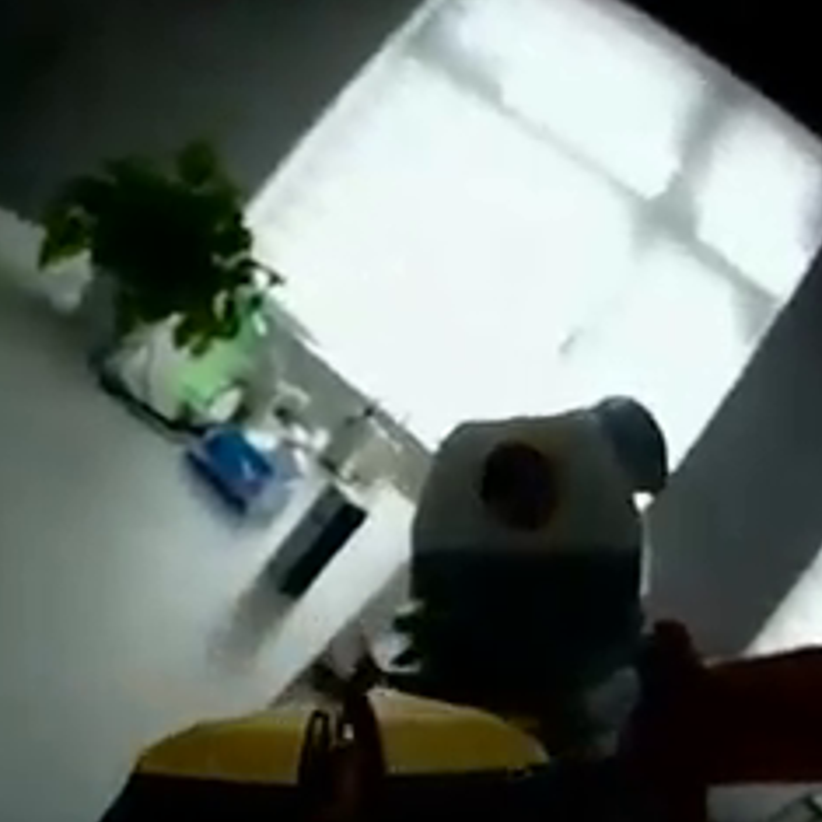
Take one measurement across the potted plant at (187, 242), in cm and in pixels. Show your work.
Real size ≈ 27.3 cm
Endpoints: (92, 290), (242, 215)
Size in pixels = √((242 − 92)² + (290 − 215)²) = 168 px
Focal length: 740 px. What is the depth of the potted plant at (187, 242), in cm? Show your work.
Distance = focal length × real size ÷ size in pixels = 740 × 27.3 ÷ 168 = 120.2 cm
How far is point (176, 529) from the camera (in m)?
0.761
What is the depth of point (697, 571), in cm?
227.8
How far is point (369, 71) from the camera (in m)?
2.689
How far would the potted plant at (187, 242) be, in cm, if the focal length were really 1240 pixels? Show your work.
Distance = focal length × real size ÷ size in pixels = 1240 × 27.3 ÷ 168 = 201.5 cm
